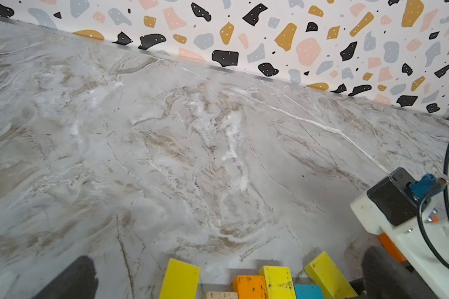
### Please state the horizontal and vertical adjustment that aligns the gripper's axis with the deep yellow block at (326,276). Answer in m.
right by 0.111, down by 0.167

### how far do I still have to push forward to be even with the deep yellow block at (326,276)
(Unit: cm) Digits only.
10.7

